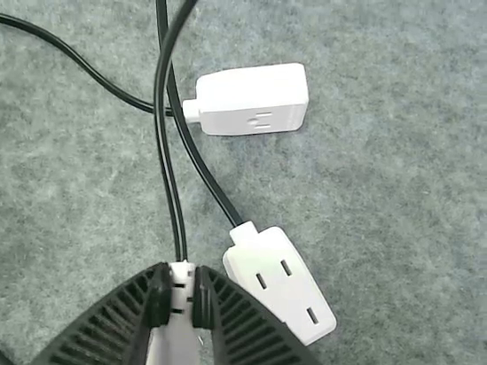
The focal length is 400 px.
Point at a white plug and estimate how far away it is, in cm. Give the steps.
Location: (263, 261)
Endpoints: (237, 227), (316, 340)
Apparent size = √((316 − 237)² + (340 − 227)²) = 138 px
True size ≈ 5.7 cm
Depth = focal length × true size ÷ apparent size = 400 × 5.7 ÷ 138 = 16.5 cm
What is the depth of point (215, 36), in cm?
21.9
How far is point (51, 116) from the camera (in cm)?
20.1
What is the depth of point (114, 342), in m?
0.095
